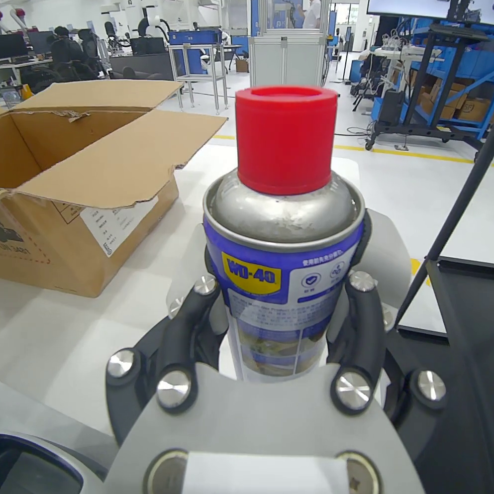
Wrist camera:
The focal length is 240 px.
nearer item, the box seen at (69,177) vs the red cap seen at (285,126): red cap
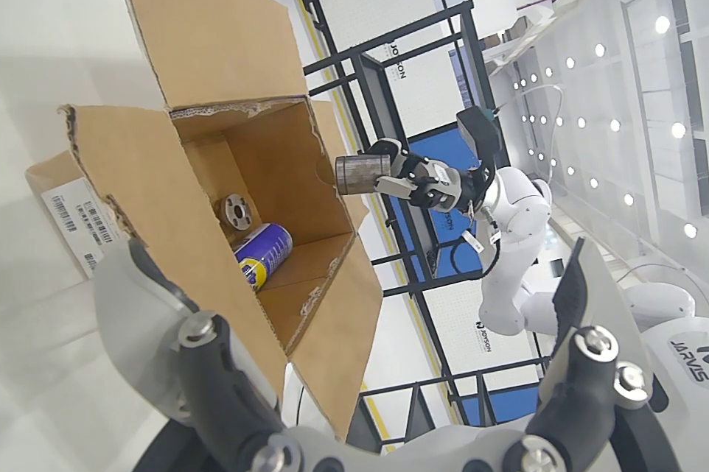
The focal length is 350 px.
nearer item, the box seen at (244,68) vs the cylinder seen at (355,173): box
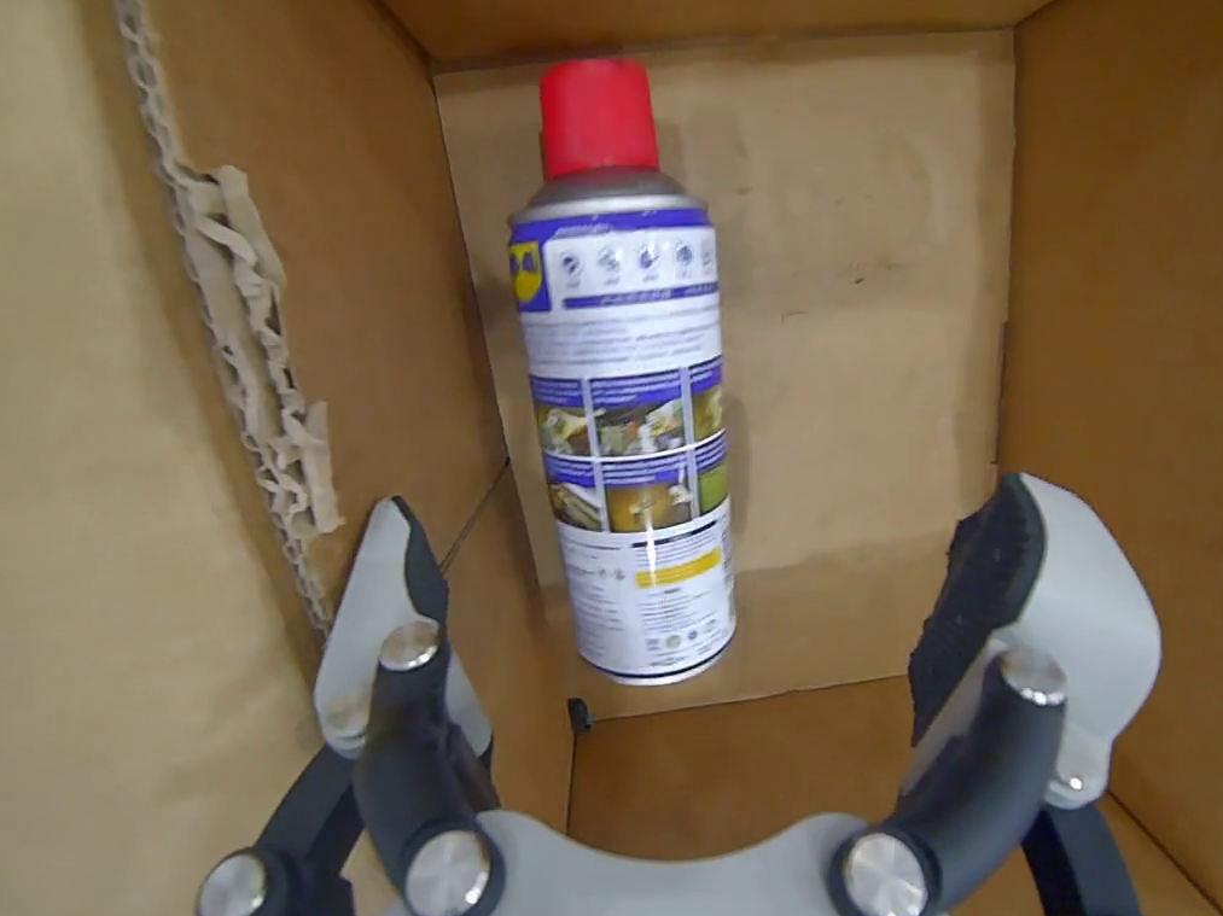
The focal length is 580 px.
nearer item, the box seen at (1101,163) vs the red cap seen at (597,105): red cap
